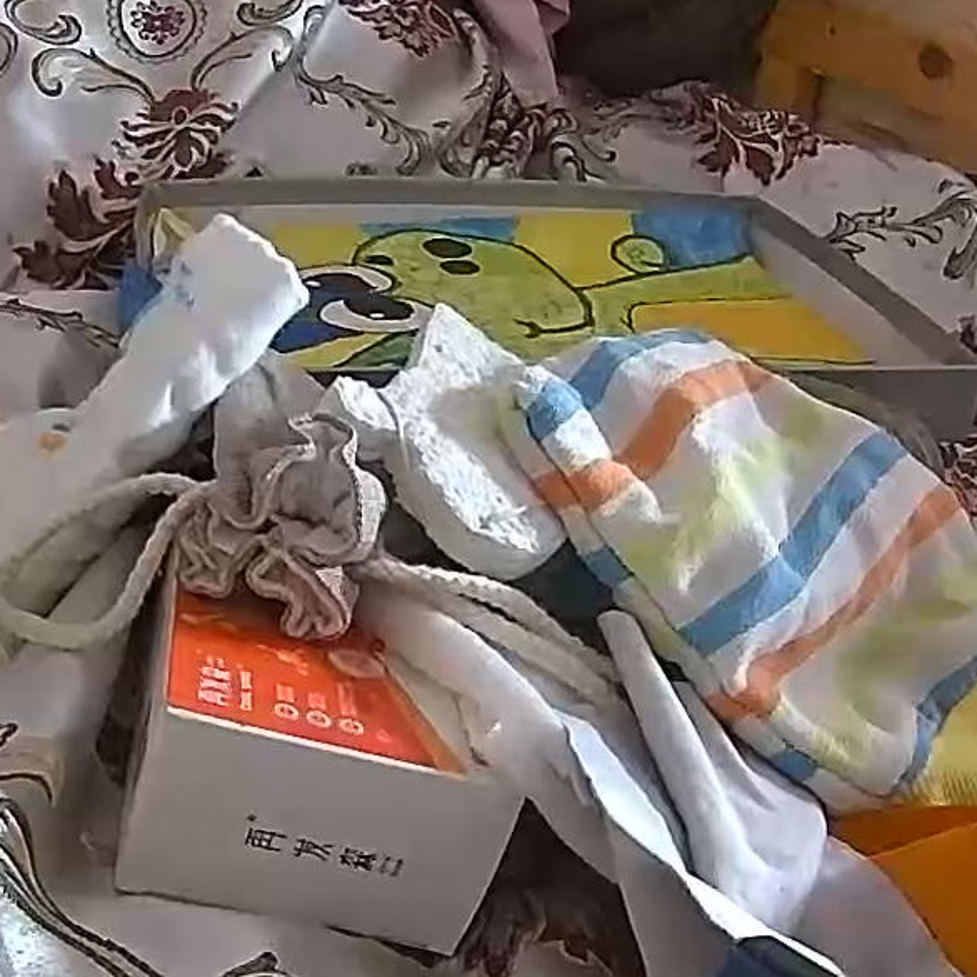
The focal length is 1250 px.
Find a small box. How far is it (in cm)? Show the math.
Position in the image: (294, 789)
Edge pixels: (141, 733), (518, 811)
Span in the image = √((518 − 141)² + (811 − 733)²) = 385 px
Actual span ≈ 7.8 cm
Depth = focal length × actual span / span in the image = 1250 × 7.8 / 385 = 25.3 cm
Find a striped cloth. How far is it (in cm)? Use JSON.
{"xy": [794, 562], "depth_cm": 29.4}
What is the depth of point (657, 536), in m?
0.280
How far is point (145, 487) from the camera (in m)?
0.284
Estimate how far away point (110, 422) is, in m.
0.310
